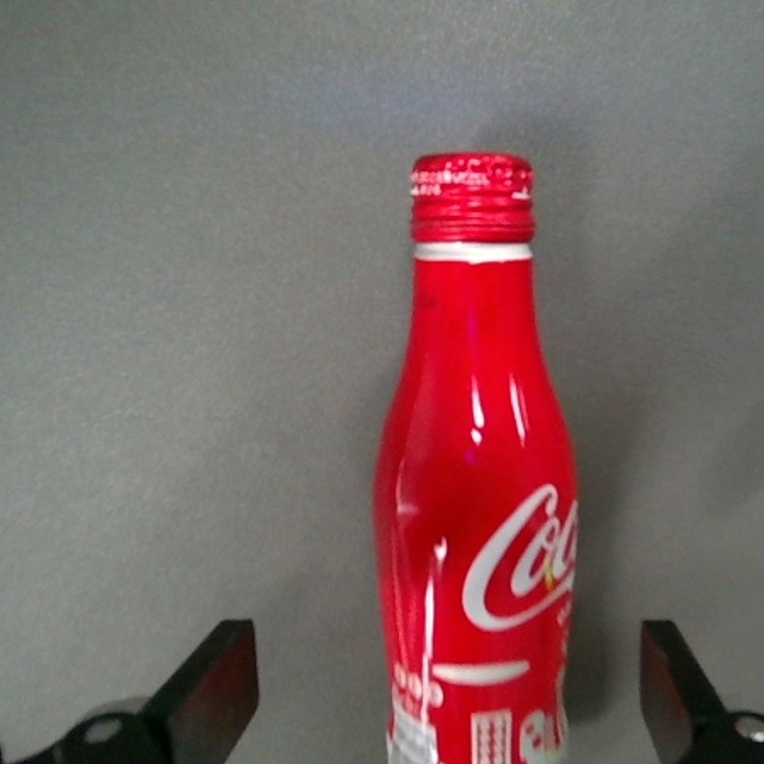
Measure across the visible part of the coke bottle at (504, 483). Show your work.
Physical size ≈ 4.5 cm
Edge pixels: (376, 483), (576, 483)
Apparent size = 576 − 376 = 200 px
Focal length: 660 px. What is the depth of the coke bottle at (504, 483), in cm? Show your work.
Depth = focal length × physical size ÷ apparent size = 660 × 4.5 ÷ 200 = 14.8 cm
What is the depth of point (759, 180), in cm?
17.1
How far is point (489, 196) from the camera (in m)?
0.128
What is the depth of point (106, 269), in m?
0.170
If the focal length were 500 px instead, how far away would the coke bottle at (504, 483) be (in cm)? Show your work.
Depth = focal length × physical size ÷ apparent size = 500 × 4.5 ÷ 200 = 11.2 cm
